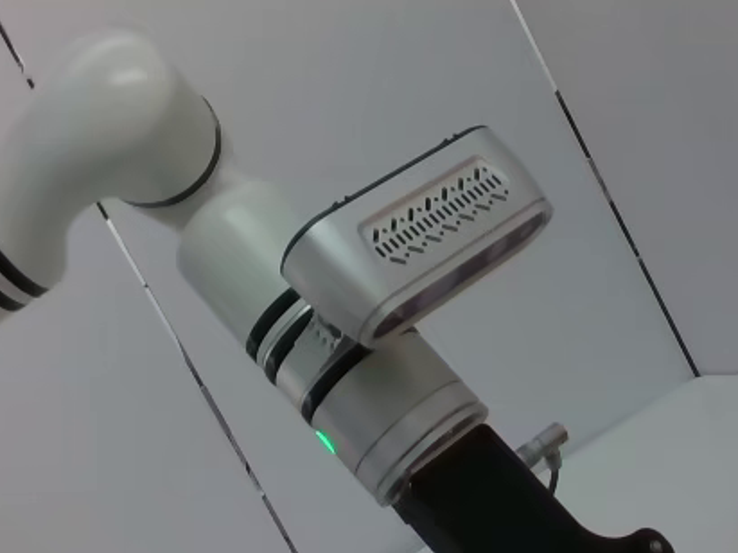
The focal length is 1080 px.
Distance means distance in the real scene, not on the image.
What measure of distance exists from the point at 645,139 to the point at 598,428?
0.27 metres

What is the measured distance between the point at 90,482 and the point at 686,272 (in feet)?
1.72

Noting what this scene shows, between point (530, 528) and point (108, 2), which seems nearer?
point (530, 528)

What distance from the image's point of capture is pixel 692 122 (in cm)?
82.2

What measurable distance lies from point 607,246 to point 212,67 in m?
0.38

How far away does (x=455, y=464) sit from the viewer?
395mm

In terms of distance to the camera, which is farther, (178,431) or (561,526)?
(178,431)

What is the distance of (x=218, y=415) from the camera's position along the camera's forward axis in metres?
0.90

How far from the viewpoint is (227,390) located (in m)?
0.90

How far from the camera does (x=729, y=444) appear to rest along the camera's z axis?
780 millimetres

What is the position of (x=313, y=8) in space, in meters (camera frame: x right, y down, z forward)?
(-0.045, -0.221, 0.918)

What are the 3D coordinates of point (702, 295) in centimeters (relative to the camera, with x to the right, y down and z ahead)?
(28.7, 1.6, 92.0)

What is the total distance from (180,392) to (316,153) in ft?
0.74

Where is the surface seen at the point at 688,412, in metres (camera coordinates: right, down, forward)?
(0.272, 0.115, 0.908)

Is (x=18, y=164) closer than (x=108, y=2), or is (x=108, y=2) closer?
(x=18, y=164)

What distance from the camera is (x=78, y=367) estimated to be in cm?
87.0

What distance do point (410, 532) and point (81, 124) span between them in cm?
59.5

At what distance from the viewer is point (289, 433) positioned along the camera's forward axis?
2.984 feet

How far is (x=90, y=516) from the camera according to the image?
0.87 metres

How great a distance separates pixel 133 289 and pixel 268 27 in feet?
0.79

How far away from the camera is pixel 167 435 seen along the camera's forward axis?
886 mm
